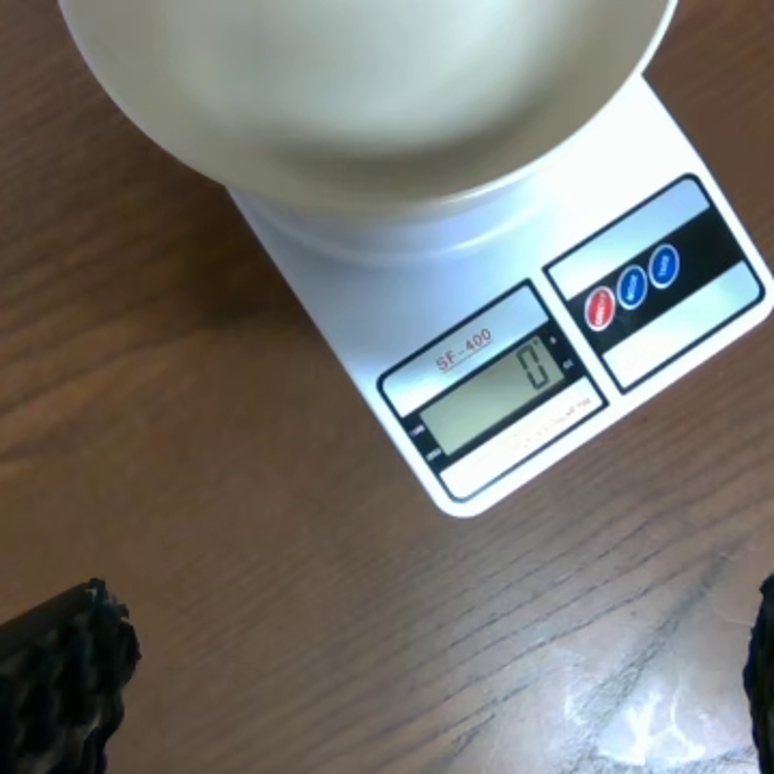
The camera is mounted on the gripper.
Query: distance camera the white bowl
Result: 241 millimetres
